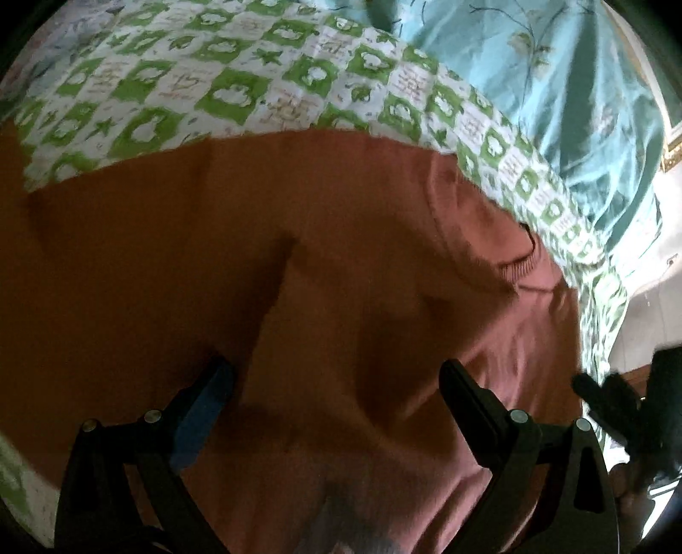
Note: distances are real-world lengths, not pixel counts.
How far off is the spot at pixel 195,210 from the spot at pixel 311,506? 15.2 centimeters.
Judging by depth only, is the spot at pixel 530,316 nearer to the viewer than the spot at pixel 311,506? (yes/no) No.
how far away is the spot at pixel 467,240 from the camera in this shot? 19.3 centimeters.
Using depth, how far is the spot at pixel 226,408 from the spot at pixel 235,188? 10.2 centimeters.
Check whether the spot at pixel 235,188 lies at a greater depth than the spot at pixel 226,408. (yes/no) Yes.
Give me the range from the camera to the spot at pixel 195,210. 10.7 centimeters.
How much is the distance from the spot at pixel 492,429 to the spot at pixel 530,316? 24.2 centimeters.
